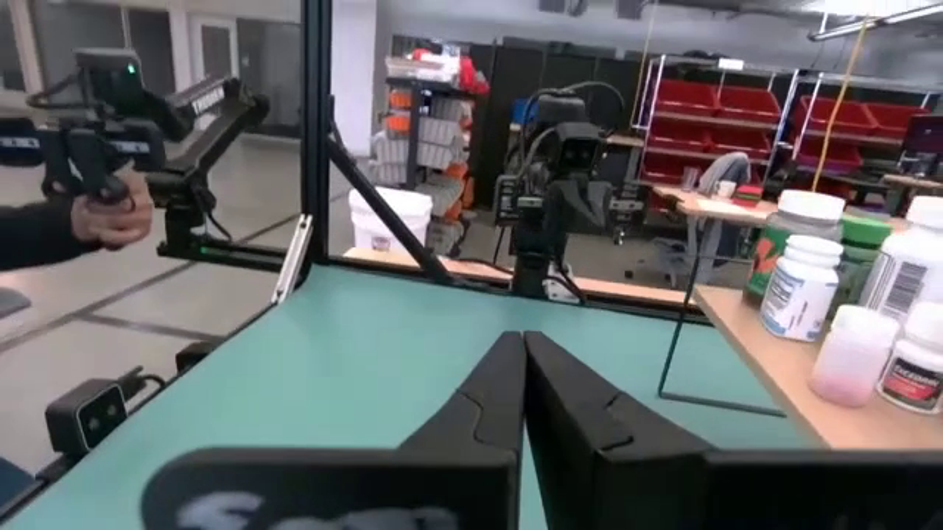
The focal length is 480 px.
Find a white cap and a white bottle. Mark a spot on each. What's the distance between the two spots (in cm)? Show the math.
White cap: at (819, 206), depth ≈ 42.1 cm
White bottle: at (803, 281), depth ≈ 38.5 cm
Gap in the image plane ≈ 7.7 cm
Depth gap = 42.1 - 38.5 = 3.6 cm
Straight-line distance = sqrt(gap in the image plane^2 + depth gap^2) = sqrt(7.7^2 + 3.6^2) = 8.5 cm
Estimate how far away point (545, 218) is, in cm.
55.8
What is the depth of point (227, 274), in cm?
280.4
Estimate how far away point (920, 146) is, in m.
3.570
